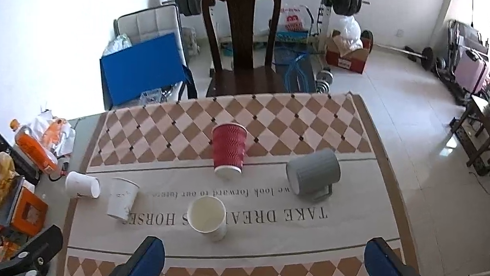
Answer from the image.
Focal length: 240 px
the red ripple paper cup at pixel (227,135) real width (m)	0.076
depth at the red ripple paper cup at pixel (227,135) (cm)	55.4
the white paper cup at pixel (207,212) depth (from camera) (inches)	17.7
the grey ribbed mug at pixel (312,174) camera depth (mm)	505
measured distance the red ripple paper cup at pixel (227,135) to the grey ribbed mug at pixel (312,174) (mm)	213
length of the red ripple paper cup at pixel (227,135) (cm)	13.3
